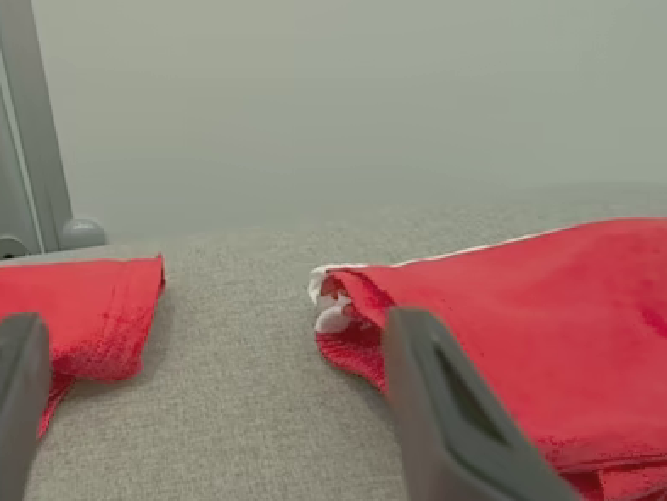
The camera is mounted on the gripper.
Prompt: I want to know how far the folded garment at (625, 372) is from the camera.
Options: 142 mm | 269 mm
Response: 269 mm

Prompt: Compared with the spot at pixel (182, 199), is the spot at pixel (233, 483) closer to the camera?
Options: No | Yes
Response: Yes

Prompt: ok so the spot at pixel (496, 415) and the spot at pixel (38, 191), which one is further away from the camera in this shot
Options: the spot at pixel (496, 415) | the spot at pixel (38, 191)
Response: the spot at pixel (38, 191)

